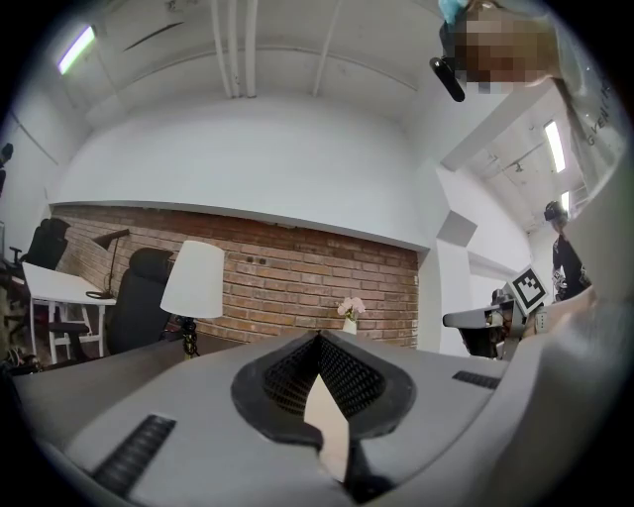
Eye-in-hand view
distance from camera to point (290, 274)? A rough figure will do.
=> Approximately 82 centimetres.
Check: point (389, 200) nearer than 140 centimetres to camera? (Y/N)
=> Y.
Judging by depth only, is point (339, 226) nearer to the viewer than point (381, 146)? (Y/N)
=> Y.
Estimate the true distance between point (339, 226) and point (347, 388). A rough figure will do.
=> Approximately 79 centimetres.
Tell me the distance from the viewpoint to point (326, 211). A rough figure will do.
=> Approximately 82 centimetres.
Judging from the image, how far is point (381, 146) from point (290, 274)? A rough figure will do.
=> Approximately 137 centimetres.
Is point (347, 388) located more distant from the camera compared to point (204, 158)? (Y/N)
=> N.
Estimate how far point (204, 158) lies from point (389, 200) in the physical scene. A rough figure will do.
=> Approximately 131 centimetres.
